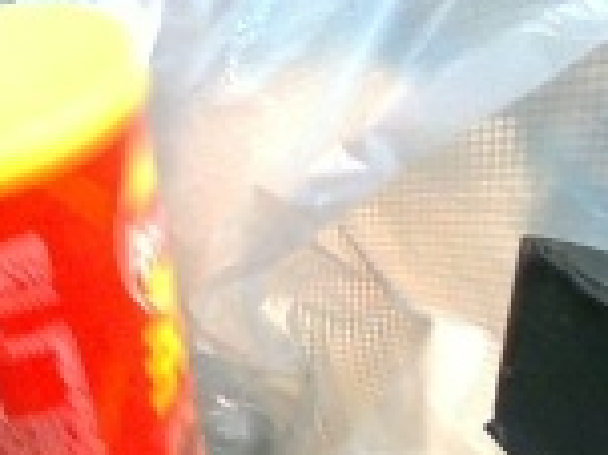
**Question:** Where along the depth axis is the plastic liner seen at [549, 66], counting from the camera? No need to be exact.
**Answer:** 209 millimetres.

**Question:** Tell me how far it is between the surface at [489, 134] and the plastic liner seen at [549, 66]. No need to be exact.
**Answer:** 26 millimetres.

**Question:** From the camera, how far is the surface at [304, 219]? No need to be exact.
**Answer:** 259 millimetres.

**Question:** For the log: distance between the surface at [304, 219] and the surface at [597, 295]? No need to be exact.
**Answer:** 167 millimetres.

**Question:** Find the real distance, not the image one, between the surface at [187, 175] and the surface at [416, 368]. No need to be exact.
**Answer:** 85 millimetres.

**Question:** depth from camera for the surface at [416, 368]
No need to be exact.
**Answer:** 259 millimetres.

